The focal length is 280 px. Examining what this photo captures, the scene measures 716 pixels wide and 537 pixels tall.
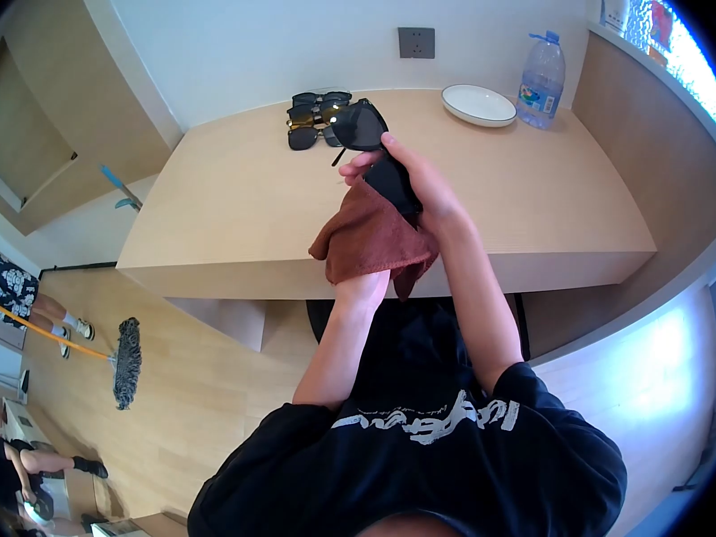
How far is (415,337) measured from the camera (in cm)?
48.0

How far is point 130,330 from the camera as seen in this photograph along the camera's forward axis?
1.079 metres

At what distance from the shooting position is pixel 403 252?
27.6 centimetres

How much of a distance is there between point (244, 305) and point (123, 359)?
89.2 centimetres

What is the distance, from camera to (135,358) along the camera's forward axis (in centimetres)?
103.7

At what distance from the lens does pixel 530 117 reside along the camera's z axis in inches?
18.74

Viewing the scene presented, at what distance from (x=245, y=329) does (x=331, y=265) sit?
0.850 meters

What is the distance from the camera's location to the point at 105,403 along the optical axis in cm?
90.1

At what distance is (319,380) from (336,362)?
0.147 ft

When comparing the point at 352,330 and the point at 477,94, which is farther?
the point at 477,94

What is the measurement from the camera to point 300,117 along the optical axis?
20.51 inches

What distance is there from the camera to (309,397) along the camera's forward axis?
352 millimetres

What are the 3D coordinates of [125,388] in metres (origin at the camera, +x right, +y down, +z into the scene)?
(-1.215, 0.646, 0.961)

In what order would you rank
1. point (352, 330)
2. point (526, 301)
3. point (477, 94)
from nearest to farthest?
point (352, 330) → point (477, 94) → point (526, 301)

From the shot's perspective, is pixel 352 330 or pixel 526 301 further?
pixel 526 301

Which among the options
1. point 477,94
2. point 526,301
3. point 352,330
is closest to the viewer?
point 352,330

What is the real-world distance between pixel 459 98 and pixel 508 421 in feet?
1.898

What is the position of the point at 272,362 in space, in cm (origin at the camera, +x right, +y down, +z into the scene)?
(-35.5, 39.5, 106.7)

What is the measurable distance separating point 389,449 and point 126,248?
0.598 m

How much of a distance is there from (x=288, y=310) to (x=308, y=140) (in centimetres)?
81.7

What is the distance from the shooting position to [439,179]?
262 mm

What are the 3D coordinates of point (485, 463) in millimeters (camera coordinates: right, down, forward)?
(112, 165, 173)
